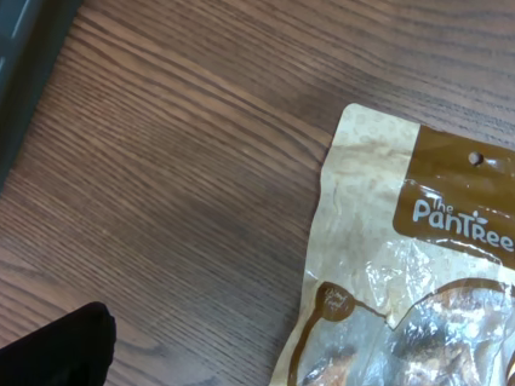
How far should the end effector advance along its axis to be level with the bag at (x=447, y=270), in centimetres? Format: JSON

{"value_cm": 8.8}

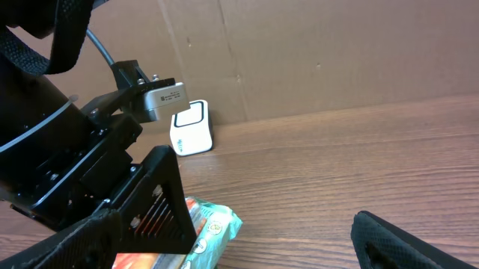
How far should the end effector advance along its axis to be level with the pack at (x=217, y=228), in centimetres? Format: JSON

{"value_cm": 7.4}

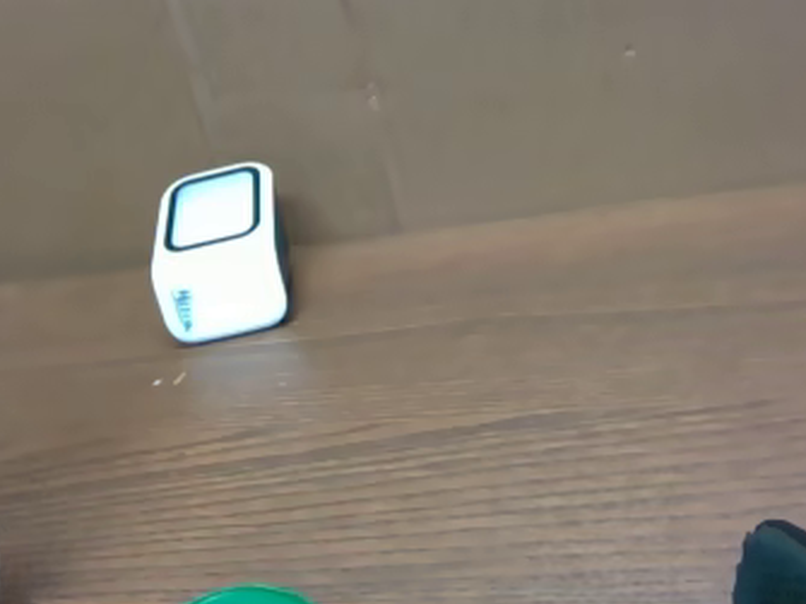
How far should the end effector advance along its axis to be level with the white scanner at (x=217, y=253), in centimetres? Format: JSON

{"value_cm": 41.4}

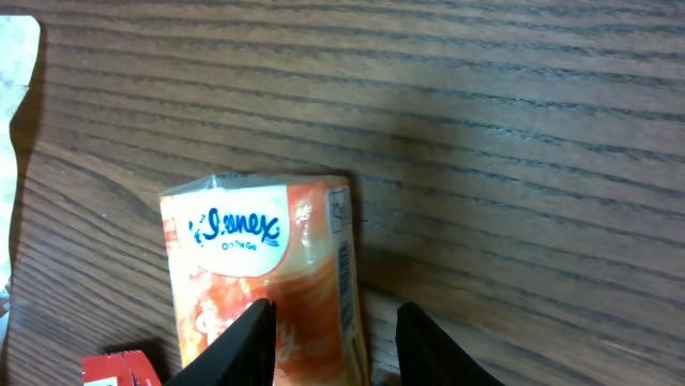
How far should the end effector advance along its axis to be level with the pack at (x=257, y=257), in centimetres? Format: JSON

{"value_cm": 0.6}

